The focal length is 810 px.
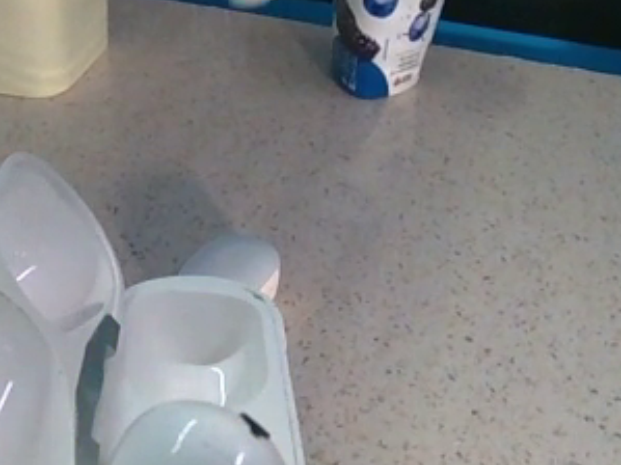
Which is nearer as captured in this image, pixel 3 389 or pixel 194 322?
pixel 3 389

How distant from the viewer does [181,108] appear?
0.558 m

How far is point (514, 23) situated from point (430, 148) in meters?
0.247

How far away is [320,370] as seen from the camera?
1.215 feet

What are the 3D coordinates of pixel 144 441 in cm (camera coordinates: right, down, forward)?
(-1.3, 1.6, 6.1)

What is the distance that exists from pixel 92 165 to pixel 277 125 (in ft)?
0.425

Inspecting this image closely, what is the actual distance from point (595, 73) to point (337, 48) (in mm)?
208

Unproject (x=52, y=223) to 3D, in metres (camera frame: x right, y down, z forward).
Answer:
(-0.029, -0.001, 0.089)

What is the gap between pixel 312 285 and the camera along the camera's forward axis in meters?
0.419

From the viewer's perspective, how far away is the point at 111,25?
665mm

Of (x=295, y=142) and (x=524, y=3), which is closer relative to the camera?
(x=295, y=142)

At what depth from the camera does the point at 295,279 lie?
42.1 cm

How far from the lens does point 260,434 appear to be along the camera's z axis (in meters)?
0.062

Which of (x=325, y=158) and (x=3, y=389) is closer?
(x=3, y=389)

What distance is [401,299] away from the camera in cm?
41.8

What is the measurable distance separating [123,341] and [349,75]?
51.7cm

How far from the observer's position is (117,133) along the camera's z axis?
20.64 inches
